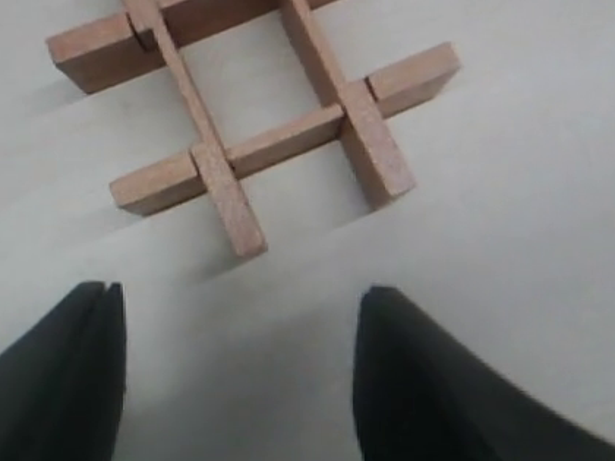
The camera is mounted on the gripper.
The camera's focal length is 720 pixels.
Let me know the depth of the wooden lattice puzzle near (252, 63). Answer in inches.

6.7 in, roughly.

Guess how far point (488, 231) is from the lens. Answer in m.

I'd say 0.168 m.

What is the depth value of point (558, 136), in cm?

Looks like 16.9 cm.

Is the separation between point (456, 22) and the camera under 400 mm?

yep

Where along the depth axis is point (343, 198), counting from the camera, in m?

Close to 0.168 m.

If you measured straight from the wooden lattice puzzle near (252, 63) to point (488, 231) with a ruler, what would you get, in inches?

2.6 in or so.

